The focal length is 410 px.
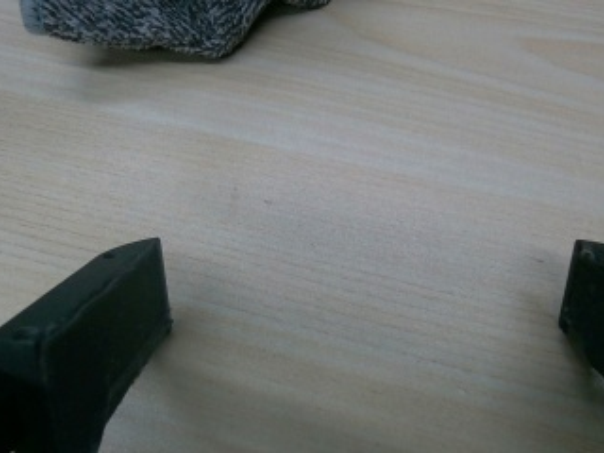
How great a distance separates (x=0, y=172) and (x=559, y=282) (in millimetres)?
157

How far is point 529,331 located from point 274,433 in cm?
6.3

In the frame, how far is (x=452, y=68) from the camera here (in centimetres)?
13.3

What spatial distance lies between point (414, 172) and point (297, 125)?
3.8cm

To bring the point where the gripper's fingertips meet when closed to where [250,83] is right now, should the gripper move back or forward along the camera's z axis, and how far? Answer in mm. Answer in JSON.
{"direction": "forward", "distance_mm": 23}

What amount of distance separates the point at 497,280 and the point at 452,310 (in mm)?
15

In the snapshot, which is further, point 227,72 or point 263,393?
point 227,72

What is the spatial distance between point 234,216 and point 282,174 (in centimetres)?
1.8

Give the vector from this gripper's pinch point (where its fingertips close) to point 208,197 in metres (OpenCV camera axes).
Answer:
(-0.042, -0.015, 0.005)

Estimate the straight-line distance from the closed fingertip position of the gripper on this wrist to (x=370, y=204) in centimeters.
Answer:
1.3

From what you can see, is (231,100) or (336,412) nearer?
(336,412)

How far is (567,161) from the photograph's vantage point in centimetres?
11.5

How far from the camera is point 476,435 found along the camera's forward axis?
0.280 feet

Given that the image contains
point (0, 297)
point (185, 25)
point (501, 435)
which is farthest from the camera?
point (185, 25)

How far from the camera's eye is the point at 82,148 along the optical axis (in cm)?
12.6

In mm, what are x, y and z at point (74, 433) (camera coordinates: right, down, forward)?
(-32, 29, 59)

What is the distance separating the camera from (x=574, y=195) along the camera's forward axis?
11.0 cm

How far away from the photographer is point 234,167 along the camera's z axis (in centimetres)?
12.0

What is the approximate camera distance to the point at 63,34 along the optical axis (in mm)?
126

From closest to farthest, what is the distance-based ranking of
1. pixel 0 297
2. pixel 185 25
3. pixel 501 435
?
pixel 501 435, pixel 0 297, pixel 185 25

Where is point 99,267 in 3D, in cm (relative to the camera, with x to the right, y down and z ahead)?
(-3.4, 0.7, 7.2)

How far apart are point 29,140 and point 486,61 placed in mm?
147

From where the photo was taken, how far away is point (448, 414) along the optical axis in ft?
0.29

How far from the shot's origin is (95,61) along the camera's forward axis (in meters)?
0.14

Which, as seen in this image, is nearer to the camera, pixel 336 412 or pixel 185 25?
pixel 336 412

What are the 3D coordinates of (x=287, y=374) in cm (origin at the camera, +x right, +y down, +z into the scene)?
(-0.3, 3.4, 9.4)

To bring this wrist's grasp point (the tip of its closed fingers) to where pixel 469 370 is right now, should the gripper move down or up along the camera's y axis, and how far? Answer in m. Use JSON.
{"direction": "down", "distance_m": 0.027}
